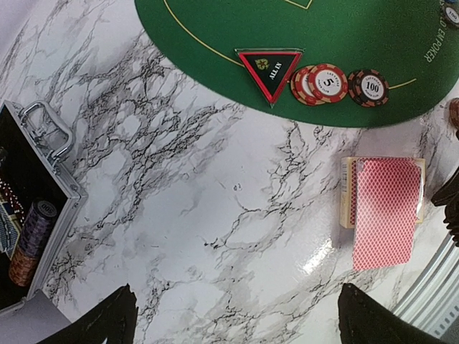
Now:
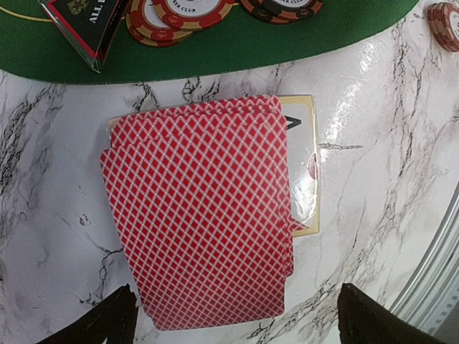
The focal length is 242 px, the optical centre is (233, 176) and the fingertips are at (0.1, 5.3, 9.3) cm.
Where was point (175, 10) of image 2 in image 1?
[319, 89]
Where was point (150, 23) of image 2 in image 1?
[305, 91]
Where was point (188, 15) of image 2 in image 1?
[325, 93]
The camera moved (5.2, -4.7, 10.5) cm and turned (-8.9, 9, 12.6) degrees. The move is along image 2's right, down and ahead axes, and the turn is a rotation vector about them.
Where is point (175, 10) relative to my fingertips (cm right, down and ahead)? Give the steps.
Same point in image 1: (319, 89)
Lens distortion: too large to triangulate
Depth by eye ≈ 9.3 cm
Right of the camera ≈ -2.8 cm
Down from the camera ≈ -7.8 cm
From the fingertips = (right, down, depth) − fingertips = (-2.8, -7.8, 9.3) − (0.1, 5.3, 9.3) = (-2.9, -13.1, 0.0) cm
If I closed now, would that point be between the fingertips? no
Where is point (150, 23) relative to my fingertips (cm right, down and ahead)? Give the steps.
Same point in image 1: (305, 91)
Lens distortion: too large to triangulate
Depth by eye ≈ 9.6 cm
Right of the camera ≈ -4.0 cm
Down from the camera ≈ -7.4 cm
From the fingertips = (right, down, depth) − fingertips = (-4.0, -7.4, 9.6) − (0.1, 5.3, 9.3) = (-4.1, -12.7, 0.3) cm
If I closed now, would that point be between the fingertips? no
